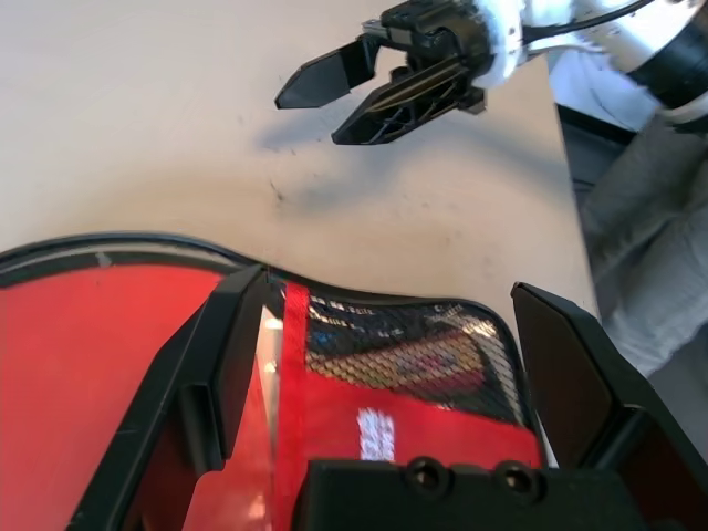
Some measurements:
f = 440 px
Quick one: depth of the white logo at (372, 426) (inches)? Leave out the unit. 7.5
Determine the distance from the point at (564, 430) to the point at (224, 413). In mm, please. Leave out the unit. 72
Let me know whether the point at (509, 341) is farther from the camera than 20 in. no
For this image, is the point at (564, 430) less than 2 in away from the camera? no
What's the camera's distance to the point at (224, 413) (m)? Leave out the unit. 0.084
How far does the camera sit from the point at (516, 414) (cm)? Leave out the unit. 21.7
